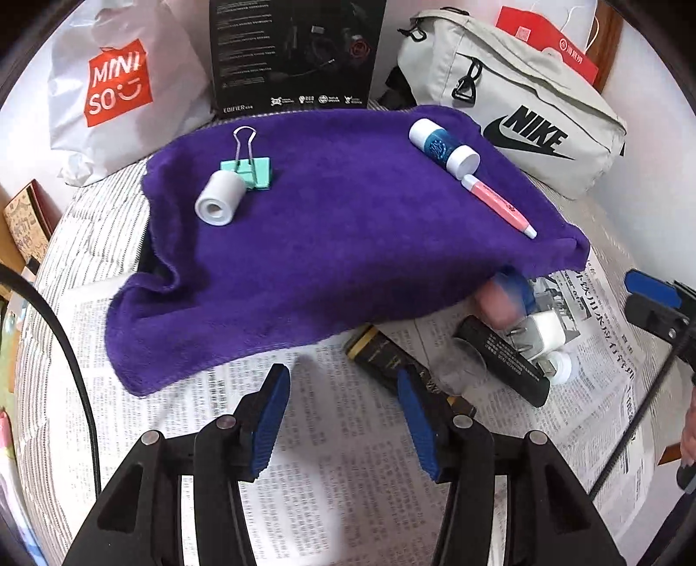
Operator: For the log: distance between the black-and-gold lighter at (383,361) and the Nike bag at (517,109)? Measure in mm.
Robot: about 343 millimeters
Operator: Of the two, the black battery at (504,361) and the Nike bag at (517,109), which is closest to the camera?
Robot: the black battery
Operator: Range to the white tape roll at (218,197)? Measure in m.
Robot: about 0.155 meters
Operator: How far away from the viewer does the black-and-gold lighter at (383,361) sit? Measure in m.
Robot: about 0.132 meters
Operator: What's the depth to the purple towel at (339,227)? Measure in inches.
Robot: about 7.1 inches
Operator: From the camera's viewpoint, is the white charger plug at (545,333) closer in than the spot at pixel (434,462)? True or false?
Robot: false
